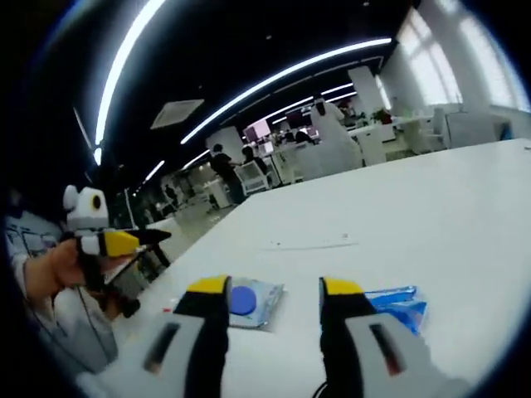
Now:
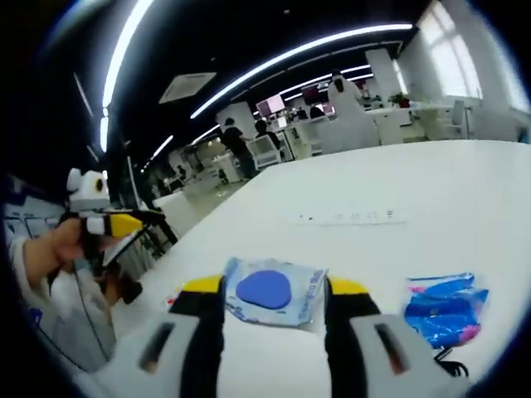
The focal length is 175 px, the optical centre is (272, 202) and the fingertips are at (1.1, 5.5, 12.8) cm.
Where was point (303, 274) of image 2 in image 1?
[265, 288]
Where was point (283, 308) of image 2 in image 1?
[249, 314]
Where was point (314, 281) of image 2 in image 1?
[272, 294]
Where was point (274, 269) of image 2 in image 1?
[244, 285]
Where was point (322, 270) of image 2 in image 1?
[278, 285]
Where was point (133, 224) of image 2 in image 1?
[130, 242]
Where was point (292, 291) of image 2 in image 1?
[257, 301]
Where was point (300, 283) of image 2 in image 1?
[263, 295]
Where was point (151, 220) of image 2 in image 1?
[147, 242]
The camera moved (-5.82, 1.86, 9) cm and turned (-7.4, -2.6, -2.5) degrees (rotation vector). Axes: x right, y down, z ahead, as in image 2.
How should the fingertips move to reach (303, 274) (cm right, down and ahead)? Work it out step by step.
Same point in image 1: (265, 288)
Lens distortion: too large to triangulate
Depth ≈ 27.6 cm
Right of the camera ≈ 5.2 cm
Down from the camera ≈ 12.2 cm
From the fingertips = (right, down, depth) - fingertips = (5.2, 12.2, 27.6) - (1.1, 5.5, 12.8) = (4.1, 6.7, 14.8) cm
Is that point where the fingertips would close? no
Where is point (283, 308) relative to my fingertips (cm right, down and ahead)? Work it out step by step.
Same point in image 1: (249, 314)
Lens distortion: too large to triangulate
Depth ≈ 23.2 cm
Right of the camera ≈ 1.6 cm
Down from the camera ≈ 16.4 cm
From the fingertips = (right, down, depth) - fingertips = (1.6, 16.4, 23.2) - (1.1, 5.5, 12.8) = (0.5, 10.9, 10.4) cm
Is that point where the fingertips would close? no
